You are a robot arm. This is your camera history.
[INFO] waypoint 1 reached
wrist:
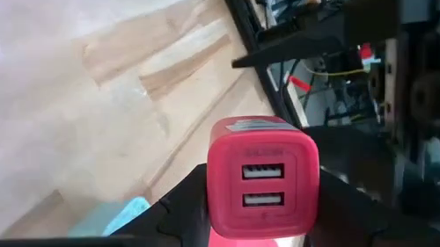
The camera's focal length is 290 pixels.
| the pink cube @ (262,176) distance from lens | 8.1 centimeters |
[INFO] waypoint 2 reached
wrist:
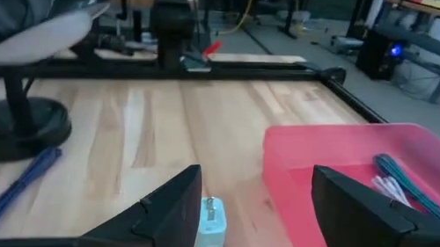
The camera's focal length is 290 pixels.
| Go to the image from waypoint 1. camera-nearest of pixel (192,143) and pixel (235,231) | Pixel (235,231) |
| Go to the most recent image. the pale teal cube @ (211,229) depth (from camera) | 25.5 centimeters |
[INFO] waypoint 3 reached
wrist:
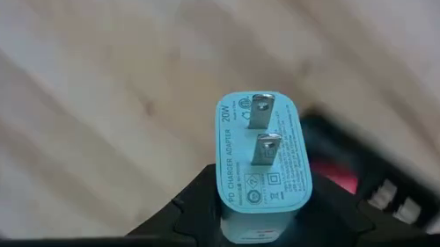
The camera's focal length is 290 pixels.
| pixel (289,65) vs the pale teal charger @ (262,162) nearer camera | The pale teal charger @ (262,162) |
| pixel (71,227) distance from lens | 25.1 centimeters |
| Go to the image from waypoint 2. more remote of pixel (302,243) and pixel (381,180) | Pixel (381,180) |
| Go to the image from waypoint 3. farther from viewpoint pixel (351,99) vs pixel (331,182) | Pixel (351,99) |
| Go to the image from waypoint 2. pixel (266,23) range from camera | 483.3 centimeters |
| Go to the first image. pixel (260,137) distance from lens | 8.0 centimeters |
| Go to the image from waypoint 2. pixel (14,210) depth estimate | 30.3 centimeters |
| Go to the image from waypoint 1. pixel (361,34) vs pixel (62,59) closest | Pixel (361,34) |
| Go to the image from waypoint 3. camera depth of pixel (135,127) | 22.6 centimeters |
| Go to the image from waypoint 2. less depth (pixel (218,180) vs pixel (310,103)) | Pixel (218,180) |
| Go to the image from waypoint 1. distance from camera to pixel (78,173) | 22.1 centimeters |
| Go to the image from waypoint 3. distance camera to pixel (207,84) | 21.3 centimeters |
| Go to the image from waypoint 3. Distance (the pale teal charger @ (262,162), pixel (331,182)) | 2.3 centimeters |
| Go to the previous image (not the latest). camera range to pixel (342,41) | 379.7 centimeters |
